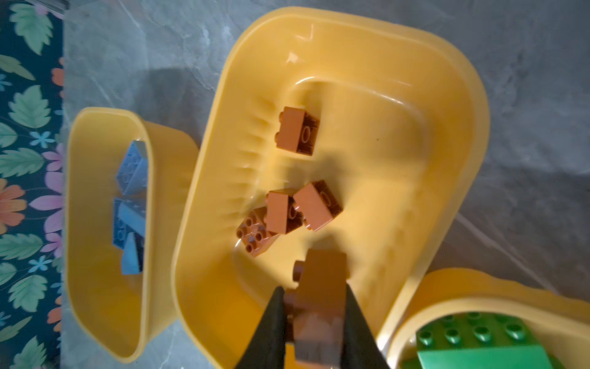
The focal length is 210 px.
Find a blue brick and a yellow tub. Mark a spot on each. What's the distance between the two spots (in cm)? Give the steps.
Blue brick: pixel (132, 176), depth ≈ 26.9 cm
Yellow tub: pixel (123, 310), depth ≈ 26.8 cm
Offset in the image plane ≈ 16.5 cm
Depth offset = 26.9 - 26.8 = 0.1 cm
Straight-line distance = sqrt(offset in the image plane^2 + depth offset^2) = sqrt(16.5^2 + 0.1^2) = 16.5 cm
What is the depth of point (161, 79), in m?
0.28
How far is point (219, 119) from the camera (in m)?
0.15
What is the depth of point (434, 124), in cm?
14.3
